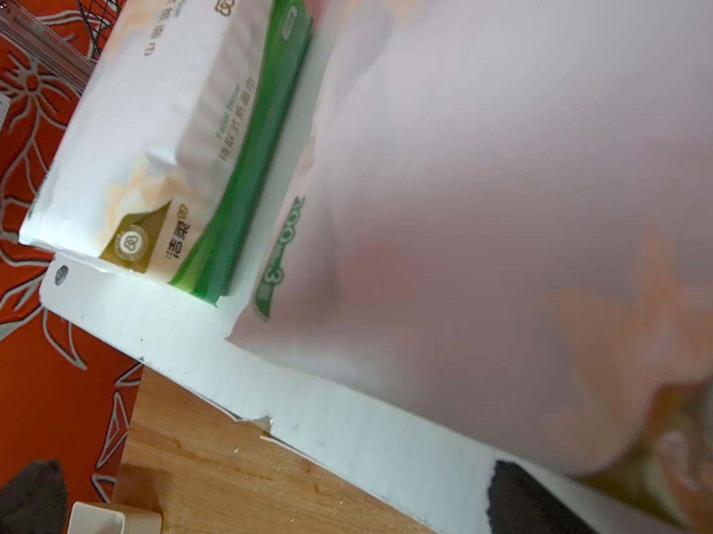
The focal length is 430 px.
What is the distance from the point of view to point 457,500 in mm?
120

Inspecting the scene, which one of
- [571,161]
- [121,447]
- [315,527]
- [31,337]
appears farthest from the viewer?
[121,447]

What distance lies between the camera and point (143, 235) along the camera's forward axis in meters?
0.135

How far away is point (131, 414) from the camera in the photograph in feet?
2.311

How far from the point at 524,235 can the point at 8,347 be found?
69.0cm

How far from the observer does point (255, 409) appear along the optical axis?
0.153 metres

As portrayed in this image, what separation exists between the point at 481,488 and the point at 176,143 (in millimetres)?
135

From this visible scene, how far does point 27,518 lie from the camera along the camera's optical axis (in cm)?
7.4

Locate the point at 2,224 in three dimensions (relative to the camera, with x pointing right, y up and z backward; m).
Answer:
(-0.493, 0.055, -0.520)

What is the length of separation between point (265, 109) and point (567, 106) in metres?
0.127

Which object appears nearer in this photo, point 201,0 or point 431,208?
point 431,208

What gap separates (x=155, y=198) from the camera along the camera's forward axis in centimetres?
13.8

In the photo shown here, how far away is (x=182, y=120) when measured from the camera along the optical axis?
0.475ft

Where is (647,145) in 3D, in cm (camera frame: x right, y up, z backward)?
(4.5, 1.8, -7.7)

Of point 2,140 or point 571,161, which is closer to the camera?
point 571,161

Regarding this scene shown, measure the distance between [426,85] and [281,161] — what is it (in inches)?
4.03

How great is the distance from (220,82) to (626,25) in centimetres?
12.4

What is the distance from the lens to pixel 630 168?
7.7 cm

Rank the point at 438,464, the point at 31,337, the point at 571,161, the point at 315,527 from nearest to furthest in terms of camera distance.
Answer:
1. the point at 571,161
2. the point at 438,464
3. the point at 315,527
4. the point at 31,337

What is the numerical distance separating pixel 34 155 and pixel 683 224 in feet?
2.360

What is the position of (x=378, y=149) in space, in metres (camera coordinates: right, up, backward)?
(0.004, 0.024, -0.094)

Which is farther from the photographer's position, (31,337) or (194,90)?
(31,337)

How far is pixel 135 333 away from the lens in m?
0.192
